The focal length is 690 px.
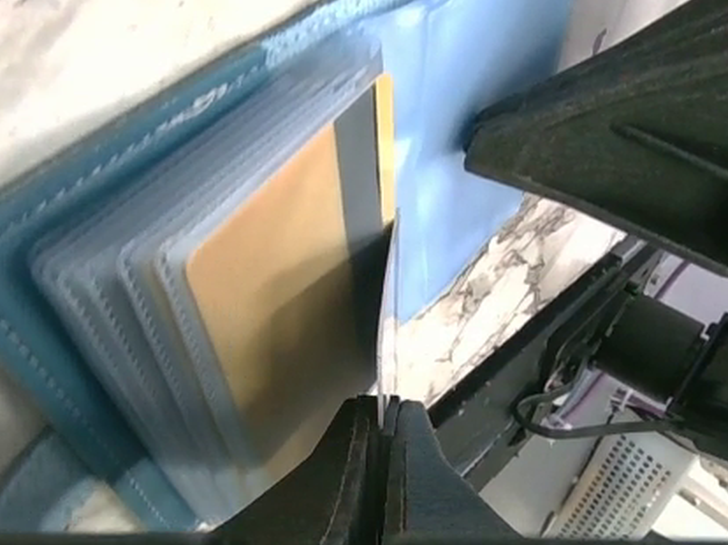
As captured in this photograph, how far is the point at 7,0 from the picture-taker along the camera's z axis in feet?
0.276

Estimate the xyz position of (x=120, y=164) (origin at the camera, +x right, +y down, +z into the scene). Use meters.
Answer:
(-0.034, -0.015, 0.102)

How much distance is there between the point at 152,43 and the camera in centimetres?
10.1

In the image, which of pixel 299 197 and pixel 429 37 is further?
pixel 429 37

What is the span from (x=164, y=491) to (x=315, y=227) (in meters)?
0.065

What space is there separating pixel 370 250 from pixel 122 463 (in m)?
0.063

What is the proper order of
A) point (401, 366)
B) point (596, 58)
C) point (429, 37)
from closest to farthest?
point (429, 37), point (596, 58), point (401, 366)

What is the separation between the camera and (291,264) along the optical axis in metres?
0.122

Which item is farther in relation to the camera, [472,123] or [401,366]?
[401,366]

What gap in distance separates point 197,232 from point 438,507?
50 mm

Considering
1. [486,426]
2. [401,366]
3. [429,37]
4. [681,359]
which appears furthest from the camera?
[681,359]

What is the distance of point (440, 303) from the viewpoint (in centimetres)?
23.3

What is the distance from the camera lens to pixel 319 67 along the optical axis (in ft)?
0.391

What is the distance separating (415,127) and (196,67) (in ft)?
0.189

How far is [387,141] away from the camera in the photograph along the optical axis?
0.132 meters

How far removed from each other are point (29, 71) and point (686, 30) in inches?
5.42

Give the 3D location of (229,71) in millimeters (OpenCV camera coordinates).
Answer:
(-21, -31, 111)

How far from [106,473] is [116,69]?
73 mm

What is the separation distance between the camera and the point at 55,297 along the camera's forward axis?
0.095m

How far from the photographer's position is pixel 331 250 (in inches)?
5.18

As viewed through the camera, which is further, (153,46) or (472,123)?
(472,123)

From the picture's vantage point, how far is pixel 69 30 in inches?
3.59

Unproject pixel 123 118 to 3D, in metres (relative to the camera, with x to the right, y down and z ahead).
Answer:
(-0.034, -0.022, 0.103)
